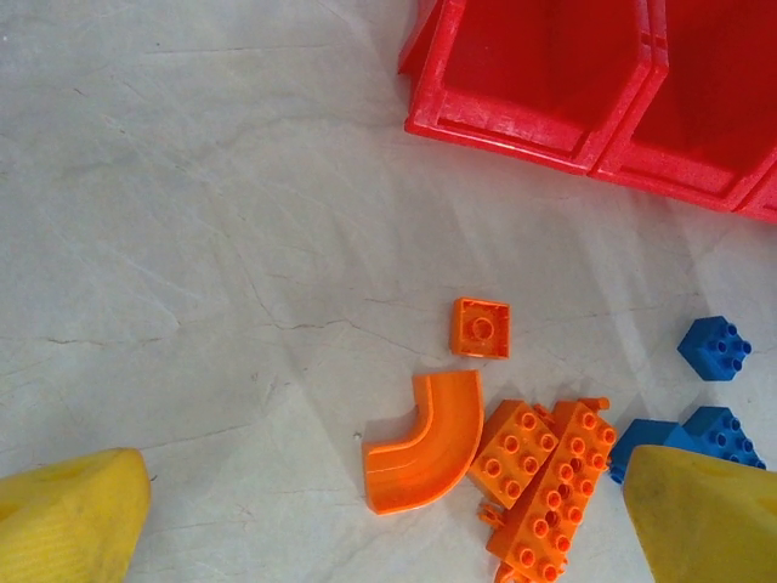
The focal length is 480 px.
<question>Which way should someone move the small blue studded plastic brick at 713,346 so it appears centred left-to-right in the photo, with the camera unchanged?</question>
<answer>left</answer>
<question>From what you can see on screen, is the orange square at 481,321 up or down from the settled blue brick at 713,428?</question>
<answer>up</answer>
<question>is the robot's hand on the left or right of the orange square in this shot?</question>
<answer>left</answer>
<question>If the orange square stays put, which way does the settled blue brick at 713,428 go to reach it, right or left?</question>
<answer>left</answer>
<question>Would 30 cm of travel straight ahead put the fingertips further forward than the small blue studded plastic brick at 713,346?</question>
<answer>Yes</answer>
<question>Would the gripper fingertips overshoot the settled blue brick at 713,428 given a forward move of 20 cm?</question>
<answer>Yes</answer>
